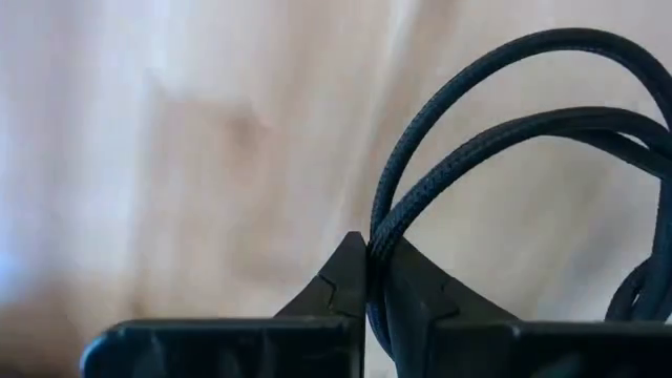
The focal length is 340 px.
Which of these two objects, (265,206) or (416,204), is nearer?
(416,204)

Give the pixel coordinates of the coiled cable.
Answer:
(380, 236)

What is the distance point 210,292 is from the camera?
163mm

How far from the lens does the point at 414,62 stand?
0.132m

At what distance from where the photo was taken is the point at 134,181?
15.1 centimetres

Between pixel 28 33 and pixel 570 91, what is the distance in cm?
21.8

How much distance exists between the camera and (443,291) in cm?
6.6

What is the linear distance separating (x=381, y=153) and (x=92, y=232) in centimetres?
13.9

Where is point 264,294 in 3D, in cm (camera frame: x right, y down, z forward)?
(-3.5, 4.9, 16.1)

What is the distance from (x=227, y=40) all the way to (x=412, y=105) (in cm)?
7.8

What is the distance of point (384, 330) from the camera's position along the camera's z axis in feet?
0.287

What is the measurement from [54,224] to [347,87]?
0.151 metres

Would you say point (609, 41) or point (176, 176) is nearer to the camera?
point (609, 41)

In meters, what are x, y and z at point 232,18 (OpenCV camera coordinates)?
(-0.041, -0.068, 0.132)

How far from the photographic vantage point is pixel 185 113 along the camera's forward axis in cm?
14.2

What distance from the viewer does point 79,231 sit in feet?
0.523

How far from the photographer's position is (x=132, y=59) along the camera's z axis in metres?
0.138

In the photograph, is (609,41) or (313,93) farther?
(313,93)
